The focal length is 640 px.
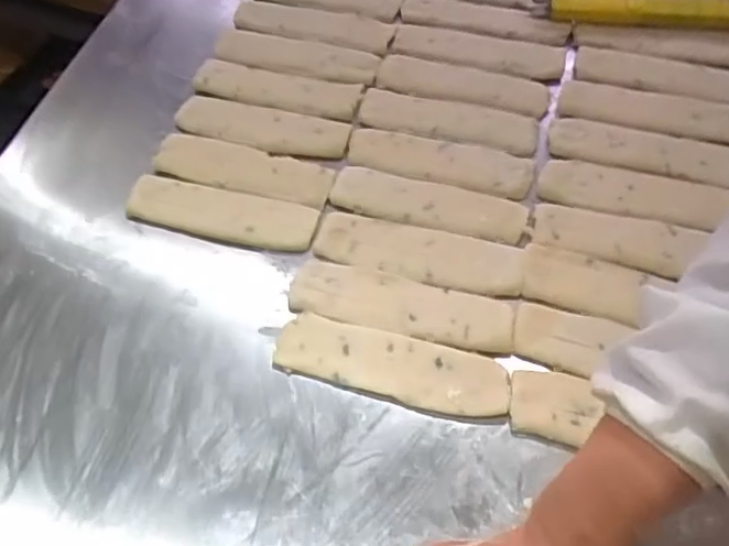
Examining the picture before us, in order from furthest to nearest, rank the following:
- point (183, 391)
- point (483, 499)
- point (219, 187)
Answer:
point (219, 187) → point (183, 391) → point (483, 499)

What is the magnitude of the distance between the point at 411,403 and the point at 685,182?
0.35 meters

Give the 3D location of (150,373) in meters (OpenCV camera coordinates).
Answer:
(-0.180, 0.085, 0.538)

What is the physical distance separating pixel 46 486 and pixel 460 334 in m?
0.35

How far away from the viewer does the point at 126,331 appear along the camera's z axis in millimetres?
552

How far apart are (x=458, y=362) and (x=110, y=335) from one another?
0.978ft

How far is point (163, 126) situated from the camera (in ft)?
2.34

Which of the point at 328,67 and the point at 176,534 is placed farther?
the point at 328,67

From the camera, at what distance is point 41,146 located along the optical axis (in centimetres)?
68.0

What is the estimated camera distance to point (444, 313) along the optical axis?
55.0 centimetres

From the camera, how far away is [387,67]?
715 mm

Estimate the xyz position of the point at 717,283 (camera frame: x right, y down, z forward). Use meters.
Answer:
(0.173, 0.005, 0.312)

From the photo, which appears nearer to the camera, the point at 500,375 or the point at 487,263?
the point at 500,375

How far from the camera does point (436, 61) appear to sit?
2.353ft

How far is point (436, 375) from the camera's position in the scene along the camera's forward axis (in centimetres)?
51.8

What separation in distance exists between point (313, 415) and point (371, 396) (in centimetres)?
4.9

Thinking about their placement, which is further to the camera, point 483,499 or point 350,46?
point 350,46

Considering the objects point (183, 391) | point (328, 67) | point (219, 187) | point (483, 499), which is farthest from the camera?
point (328, 67)

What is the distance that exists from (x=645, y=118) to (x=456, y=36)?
231mm

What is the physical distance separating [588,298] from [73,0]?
1.37 m

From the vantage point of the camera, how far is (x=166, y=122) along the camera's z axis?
71.5 centimetres

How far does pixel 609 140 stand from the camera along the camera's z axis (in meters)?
0.65

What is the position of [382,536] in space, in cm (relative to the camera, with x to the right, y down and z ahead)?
(1.3, 19.3, 46.8)
